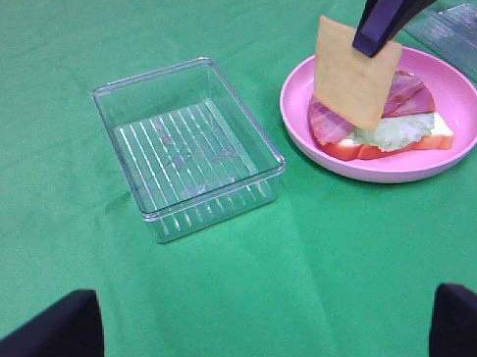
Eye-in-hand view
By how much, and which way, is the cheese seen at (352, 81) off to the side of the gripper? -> Something like 86 millimeters to the right.
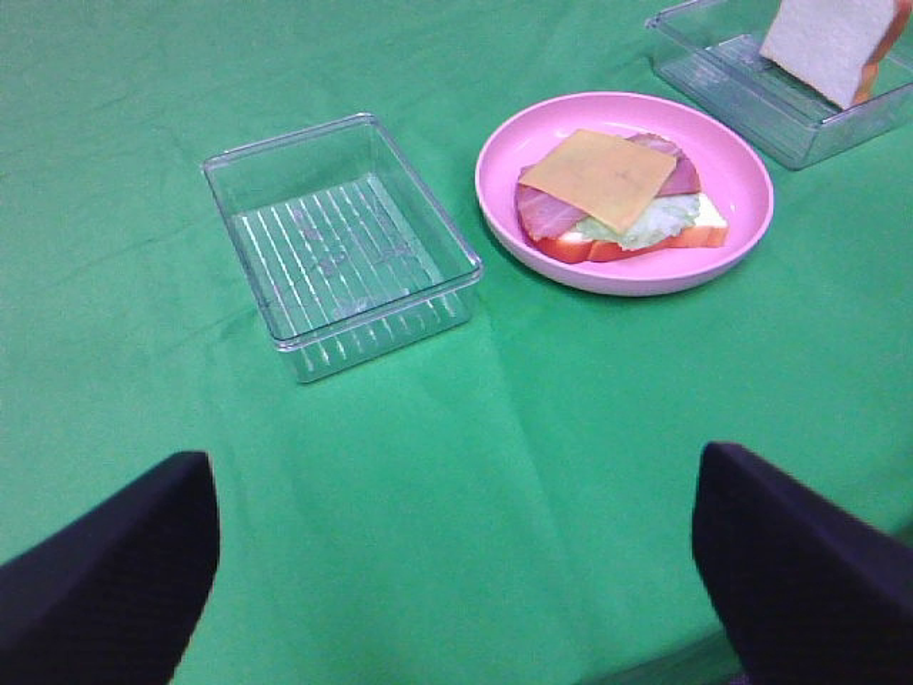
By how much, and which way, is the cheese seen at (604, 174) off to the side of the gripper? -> Something like 114 millimeters to the right.
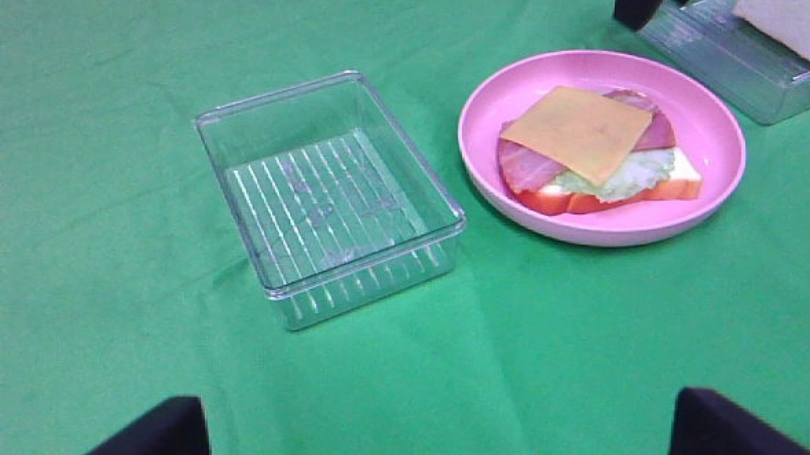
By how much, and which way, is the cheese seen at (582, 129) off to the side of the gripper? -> Something like 114 millimeters to the right.
